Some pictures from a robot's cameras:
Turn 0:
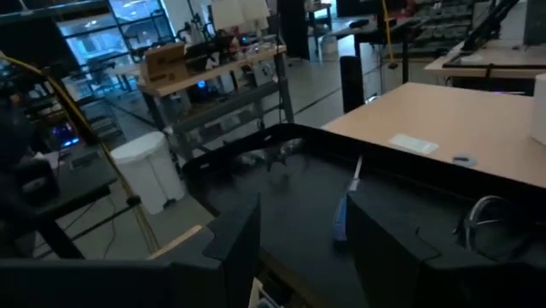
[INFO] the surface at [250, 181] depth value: 42.4 centimeters
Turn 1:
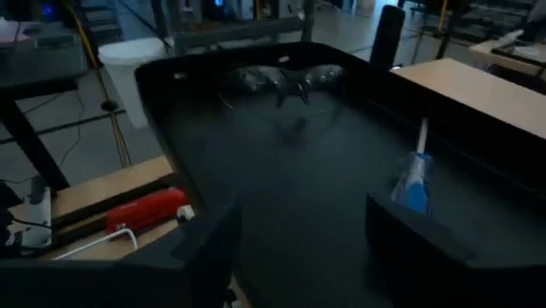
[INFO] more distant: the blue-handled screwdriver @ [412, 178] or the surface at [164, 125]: the surface at [164, 125]
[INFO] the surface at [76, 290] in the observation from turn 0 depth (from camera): 3.5 centimeters
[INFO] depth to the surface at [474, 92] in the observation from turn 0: 138.4 centimeters
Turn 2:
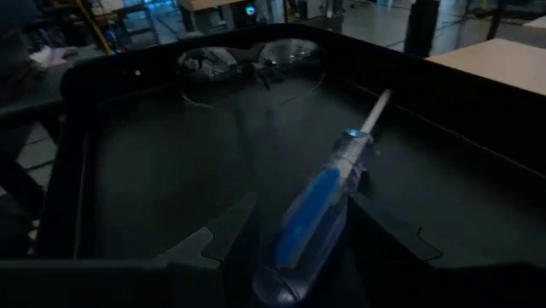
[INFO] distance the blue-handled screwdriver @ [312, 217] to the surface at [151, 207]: 9.3 centimeters
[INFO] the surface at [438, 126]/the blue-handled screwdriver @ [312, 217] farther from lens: the surface at [438, 126]
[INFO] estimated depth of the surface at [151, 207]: 15.2 centimeters
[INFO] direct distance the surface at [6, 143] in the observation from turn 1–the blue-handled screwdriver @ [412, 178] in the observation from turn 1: 285.1 centimeters
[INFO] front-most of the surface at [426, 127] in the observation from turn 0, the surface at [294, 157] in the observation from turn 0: the surface at [294, 157] in the observation from turn 0
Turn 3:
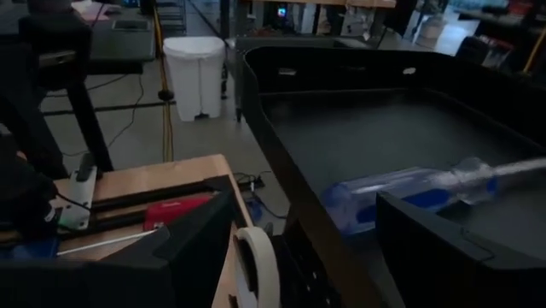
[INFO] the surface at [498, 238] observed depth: 13.6 centimeters
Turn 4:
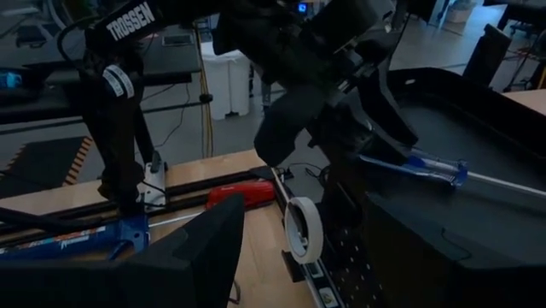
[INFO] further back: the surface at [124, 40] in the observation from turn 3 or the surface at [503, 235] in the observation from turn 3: the surface at [124, 40] in the observation from turn 3
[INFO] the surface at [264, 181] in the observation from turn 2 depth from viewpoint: 16.0 centimeters
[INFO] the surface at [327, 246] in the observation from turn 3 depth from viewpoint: 10.8 centimeters
